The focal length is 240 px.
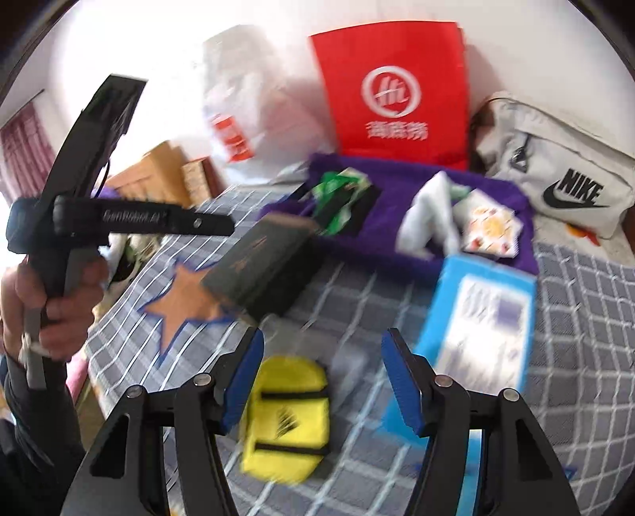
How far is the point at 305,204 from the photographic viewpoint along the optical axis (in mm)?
371

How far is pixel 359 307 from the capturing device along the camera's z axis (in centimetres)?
24.7

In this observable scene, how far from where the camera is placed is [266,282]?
8.77 inches

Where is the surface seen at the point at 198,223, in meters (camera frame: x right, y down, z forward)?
(-0.091, -0.034, 0.160)

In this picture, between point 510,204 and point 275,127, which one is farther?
point 275,127

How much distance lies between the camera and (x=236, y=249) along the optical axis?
25.7 centimetres

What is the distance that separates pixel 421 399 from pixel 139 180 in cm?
137.3

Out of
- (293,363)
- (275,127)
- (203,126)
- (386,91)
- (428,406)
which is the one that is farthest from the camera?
(203,126)

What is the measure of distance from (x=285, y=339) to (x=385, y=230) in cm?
18.3

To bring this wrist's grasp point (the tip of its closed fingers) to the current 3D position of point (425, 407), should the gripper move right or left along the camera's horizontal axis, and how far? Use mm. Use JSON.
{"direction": "right", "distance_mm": 32}

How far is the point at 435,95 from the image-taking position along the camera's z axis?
253 millimetres

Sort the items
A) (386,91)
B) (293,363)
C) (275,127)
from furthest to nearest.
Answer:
(275,127), (386,91), (293,363)

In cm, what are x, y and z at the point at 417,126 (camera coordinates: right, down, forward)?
(14.4, -21.8, 30.6)

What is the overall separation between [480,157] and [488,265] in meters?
0.253

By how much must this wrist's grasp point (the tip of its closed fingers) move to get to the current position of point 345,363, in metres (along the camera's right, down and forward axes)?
(0.020, 0.048, 0.081)

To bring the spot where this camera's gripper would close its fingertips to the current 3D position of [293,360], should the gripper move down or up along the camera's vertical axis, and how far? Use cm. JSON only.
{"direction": "down", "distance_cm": 3.9}

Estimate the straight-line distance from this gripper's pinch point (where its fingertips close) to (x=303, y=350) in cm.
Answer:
10.9

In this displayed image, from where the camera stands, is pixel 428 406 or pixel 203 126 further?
pixel 203 126

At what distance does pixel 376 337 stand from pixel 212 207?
42.1cm

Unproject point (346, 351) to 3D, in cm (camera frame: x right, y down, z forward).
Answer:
(2.2, 7.6, 21.8)

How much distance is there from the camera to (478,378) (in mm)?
123

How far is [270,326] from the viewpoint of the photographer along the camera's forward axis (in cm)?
22.3

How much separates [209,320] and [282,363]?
0.137 m

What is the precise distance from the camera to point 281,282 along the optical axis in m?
0.240

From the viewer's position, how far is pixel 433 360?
0.141 m

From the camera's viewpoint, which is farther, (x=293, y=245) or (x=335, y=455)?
(x=293, y=245)

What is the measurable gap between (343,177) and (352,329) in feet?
0.745
